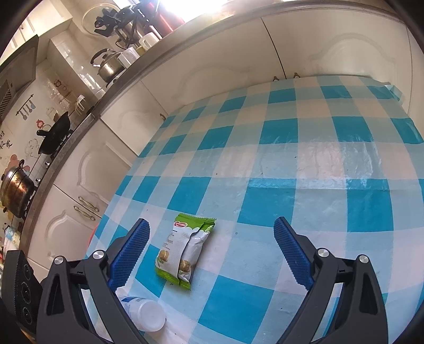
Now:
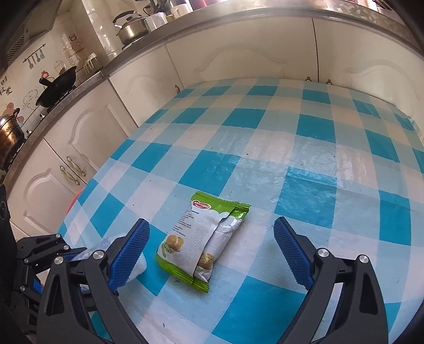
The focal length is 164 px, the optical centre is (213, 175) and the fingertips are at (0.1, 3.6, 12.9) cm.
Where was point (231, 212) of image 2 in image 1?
[201, 227]
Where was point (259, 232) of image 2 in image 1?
[226, 240]
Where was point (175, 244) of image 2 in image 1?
[164, 256]
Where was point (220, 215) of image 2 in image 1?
[192, 230]
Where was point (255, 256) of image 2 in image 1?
[223, 260]
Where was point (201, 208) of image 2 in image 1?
[180, 227]
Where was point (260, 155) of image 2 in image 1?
[227, 173]
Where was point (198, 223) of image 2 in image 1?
[177, 238]
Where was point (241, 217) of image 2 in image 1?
[208, 229]
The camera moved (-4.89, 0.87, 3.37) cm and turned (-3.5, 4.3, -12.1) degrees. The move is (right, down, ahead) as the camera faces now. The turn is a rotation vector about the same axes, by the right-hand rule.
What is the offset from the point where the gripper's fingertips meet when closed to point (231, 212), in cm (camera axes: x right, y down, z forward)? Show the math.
Match in image 1: (201, 227)
Lens distortion: small
With the camera's turn undone = (201, 227) rotated by (3.5, -4.3, 12.1) degrees = (179, 212)
Parallax in x = 179 - 231 = -52 px
Pixels from centre = 179 - 213 = -34 px
Depth = (focal length * move right - pixels from centre * move ahead) / parallax = (164 * (-4.89) - (-34) * 3.37) / (-52) = (-801.96 - (-114.58)) / (-52) = -687.38 / (-52) = 13.2 cm
Right of the camera = (x - centre x) * depth / focal length = (231 - 213) * 13.2 / 164 = 1.4 cm
Down from the camera = (y - centre y) * depth / focal length = (212 - 175) * 13.2 / 164 = 3.0 cm
From the fingertips = (right, down, depth) - fingertips = (1.4, 3.0, 13.2) - (0.1, 3.6, 12.9) = (1.3, -0.6, 0.3) cm
Between the fingers? yes
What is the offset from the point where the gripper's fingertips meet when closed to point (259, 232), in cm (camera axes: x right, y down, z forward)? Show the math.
Match in image 1: (226, 240)
Lens distortion: small
With the camera's turn undone = (226, 240) rotated by (3.5, -4.3, 12.1) degrees = (201, 229)
Parallax in x = 201 - 259 = -58 px
Pixels from centre = 201 - 213 = -12 px
Depth = (focal length * move right - pixels from centre * move ahead) / parallax = (164 * (-4.89) - (-12) * 3.37) / (-58) = (-801.96 - (-40.44)) / (-58) = -761.52 / (-58) = 13.1 cm
Right of the camera: about 4.0 cm
Down from the camera: about 5.0 cm
From the fingertips = (right, down, depth) - fingertips = (4.0, 5.0, 13.1) - (0.1, 3.6, 12.9) = (3.9, 1.4, 0.2) cm
Between the fingers? maybe
